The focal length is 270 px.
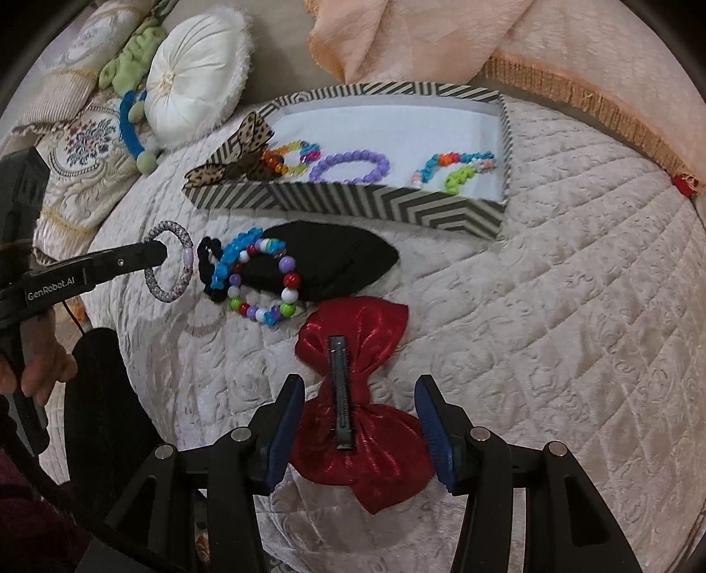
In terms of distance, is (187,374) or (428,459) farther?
(187,374)

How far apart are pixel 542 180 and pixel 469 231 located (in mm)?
113

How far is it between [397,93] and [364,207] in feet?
0.74

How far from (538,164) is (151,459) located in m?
0.33

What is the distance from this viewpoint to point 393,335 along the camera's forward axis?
0.444 ft

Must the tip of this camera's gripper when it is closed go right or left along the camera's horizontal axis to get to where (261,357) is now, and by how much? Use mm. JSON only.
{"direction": "left", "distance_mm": 60}

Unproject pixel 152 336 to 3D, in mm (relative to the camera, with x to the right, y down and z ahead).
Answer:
(-189, 22, 203)

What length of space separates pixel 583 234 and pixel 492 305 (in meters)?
0.11

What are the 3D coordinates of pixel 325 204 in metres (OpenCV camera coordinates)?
(-0.023, -0.083, 0.197)

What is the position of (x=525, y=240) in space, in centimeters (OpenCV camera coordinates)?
(11.9, -5.1, 16.0)

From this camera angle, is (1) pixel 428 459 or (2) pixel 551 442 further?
(1) pixel 428 459

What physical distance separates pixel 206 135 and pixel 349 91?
1.158ft

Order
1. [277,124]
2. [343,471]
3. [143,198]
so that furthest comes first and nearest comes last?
[143,198] → [277,124] → [343,471]

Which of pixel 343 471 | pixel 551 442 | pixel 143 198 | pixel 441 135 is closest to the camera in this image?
pixel 551 442

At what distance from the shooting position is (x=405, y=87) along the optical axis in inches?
9.84

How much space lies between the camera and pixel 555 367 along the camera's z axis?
0.396 ft

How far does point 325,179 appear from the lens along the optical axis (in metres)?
0.23

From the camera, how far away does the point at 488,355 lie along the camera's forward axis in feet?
0.44

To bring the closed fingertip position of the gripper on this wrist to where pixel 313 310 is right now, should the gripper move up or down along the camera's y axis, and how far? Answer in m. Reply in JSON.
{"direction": "up", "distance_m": 0.038}

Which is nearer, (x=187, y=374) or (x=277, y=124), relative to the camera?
(x=187, y=374)

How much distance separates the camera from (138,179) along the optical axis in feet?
1.60

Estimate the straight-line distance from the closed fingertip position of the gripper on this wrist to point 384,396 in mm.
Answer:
17

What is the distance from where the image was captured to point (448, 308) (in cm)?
15.2

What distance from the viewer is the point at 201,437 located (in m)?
0.15

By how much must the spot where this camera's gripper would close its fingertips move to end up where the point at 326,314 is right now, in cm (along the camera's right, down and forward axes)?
(-1.6, -3.6, 1.1)

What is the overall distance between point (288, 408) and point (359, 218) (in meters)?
0.15

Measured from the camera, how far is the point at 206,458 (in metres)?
0.07
